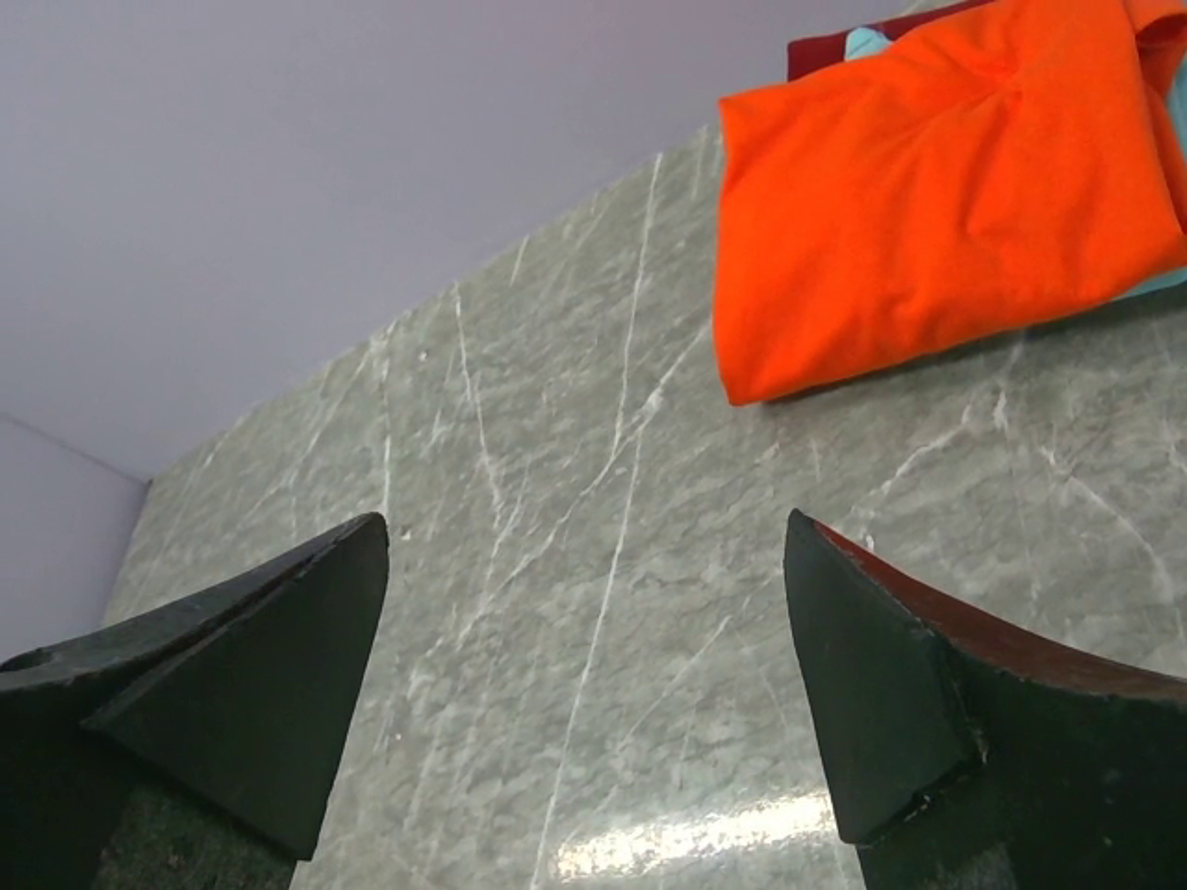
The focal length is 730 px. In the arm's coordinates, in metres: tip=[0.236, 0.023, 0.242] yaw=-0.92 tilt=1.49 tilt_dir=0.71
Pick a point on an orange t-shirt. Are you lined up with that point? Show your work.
Orange t-shirt: at (967, 184)
Spot straight below the gripper: (914, 746)
Error right in the picture: about 0.095 m
Error up in the picture: about 0.219 m
Picture right, in the arm's axes = (cos(yaw), sin(yaw)) = (cos(-0.92), sin(-0.92)) = (0.606, -0.796)
Picture up, in the arm's axes = (-sin(yaw), cos(yaw)) = (0.796, 0.606)
Move = error right * picture right + error up * picture up = 0.095 * (0.606, -0.796) + 0.219 * (0.796, 0.606) = (0.232, 0.057) m
Target = tip + move = (0.236, 0.023) + (0.232, 0.057) = (0.468, 0.080) m
Distance to move = sqrt(0.232^2 + 0.057^2) = 0.239 m
Lined up (within 0.02 m)? 0.239 >= 0.02, so no
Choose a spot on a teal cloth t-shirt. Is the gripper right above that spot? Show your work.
Teal cloth t-shirt: at (863, 41)
Spot straight below the gripper: (914, 746)
Error right in the picture: about 0.075 m (measured parallel to the ground, though from here the point appears left of the landing spot)
Error up in the picture: about 0.391 m
Picture right, in the arm's axes = (cos(yaw), sin(yaw)) = (cos(-0.92), sin(-0.92)) = (0.606, -0.796)
Picture up, in the arm's axes = (-sin(yaw), cos(yaw)) = (0.796, 0.606)
Move = error right * picture right + error up * picture up = 0.075 * (0.606, -0.796) + 0.391 * (0.796, 0.606) = (0.357, 0.177) m
Target = tip + move = (0.236, 0.023) + (0.357, 0.177) = (0.593, 0.200) m
Distance to move = sqrt(0.357^2 + 0.177^2) = 0.398 m
Lined up (within 0.02 m)? 0.398 >= 0.02, so no
